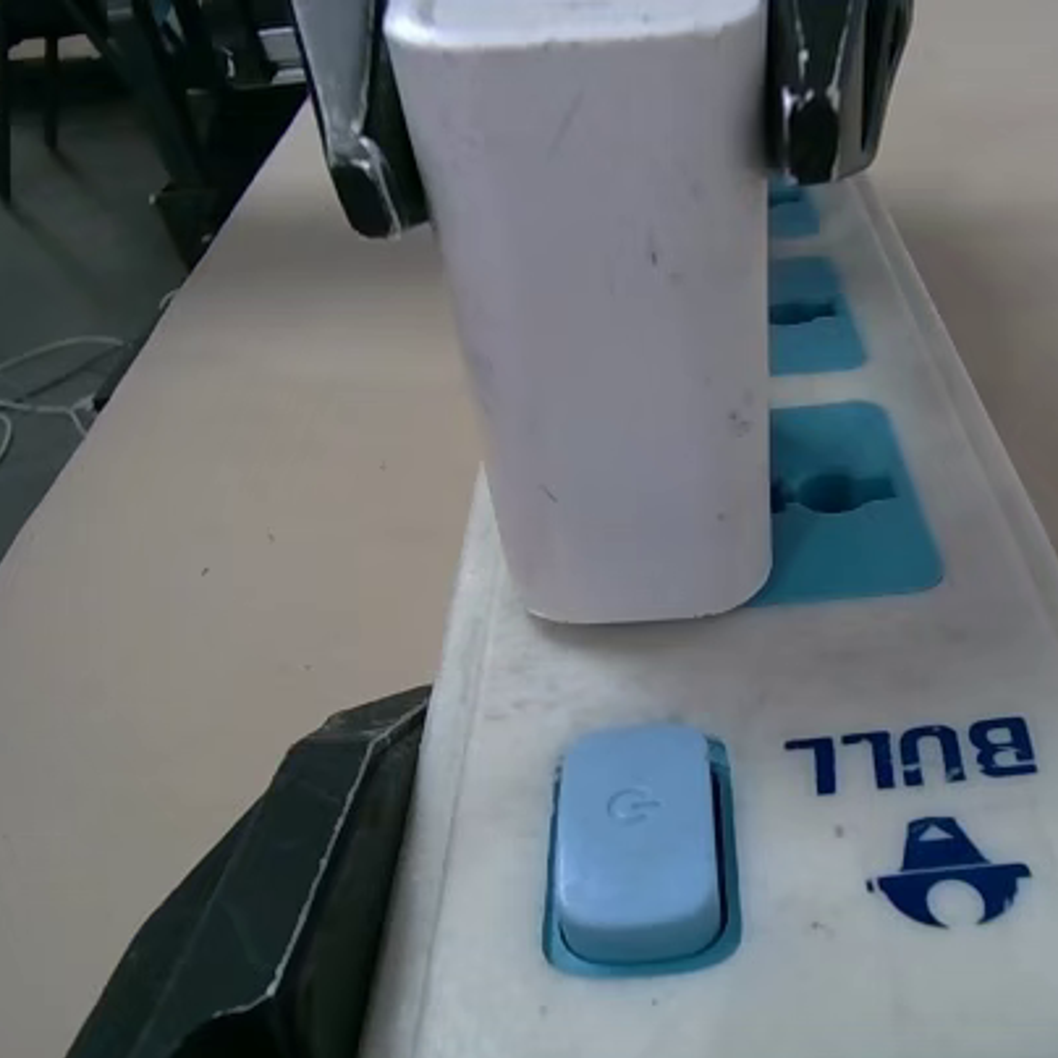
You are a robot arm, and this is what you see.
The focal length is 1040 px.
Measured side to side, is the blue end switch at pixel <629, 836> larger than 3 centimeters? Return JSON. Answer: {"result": false}
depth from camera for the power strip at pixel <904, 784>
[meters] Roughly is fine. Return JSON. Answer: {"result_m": 0.07}
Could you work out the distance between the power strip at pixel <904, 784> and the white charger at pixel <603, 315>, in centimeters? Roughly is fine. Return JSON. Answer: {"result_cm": 4}
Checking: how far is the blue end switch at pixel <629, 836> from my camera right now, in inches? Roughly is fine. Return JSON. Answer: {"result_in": 3}
